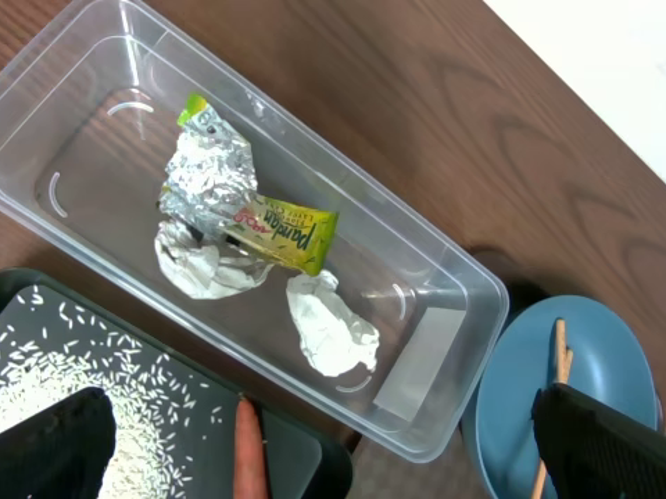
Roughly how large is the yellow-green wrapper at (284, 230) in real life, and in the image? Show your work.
True span ~ 6.9 cm
Endpoints: (236, 213), (329, 246)
Span in pixels = sqrt((329 - 236)**2 + (246 - 213)**2) = 99 px
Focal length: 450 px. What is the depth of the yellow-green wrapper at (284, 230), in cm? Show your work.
Depth = focal length * true span / span in pixels = 450 * 6.9 / 99 = 31.4 cm
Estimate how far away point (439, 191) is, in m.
0.415
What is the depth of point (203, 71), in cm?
27.0
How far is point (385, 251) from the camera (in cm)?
36.1
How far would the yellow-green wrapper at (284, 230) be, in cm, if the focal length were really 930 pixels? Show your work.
Depth = focal length * true span / span in pixels = 930 * 6.9 / 99 = 64.8 cm
